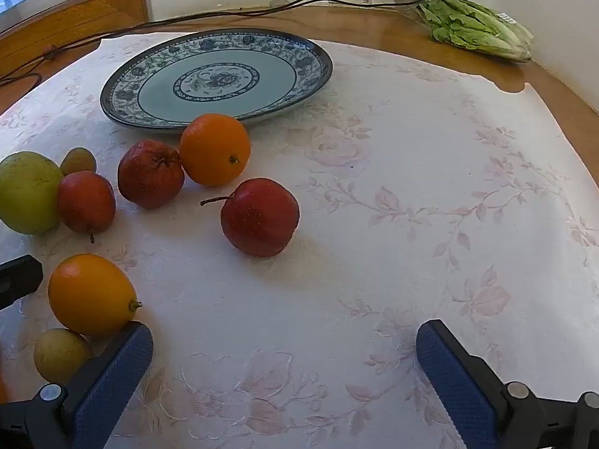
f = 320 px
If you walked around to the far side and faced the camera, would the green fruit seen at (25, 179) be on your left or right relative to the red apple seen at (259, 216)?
right

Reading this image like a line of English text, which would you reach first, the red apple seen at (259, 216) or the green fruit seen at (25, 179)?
the green fruit

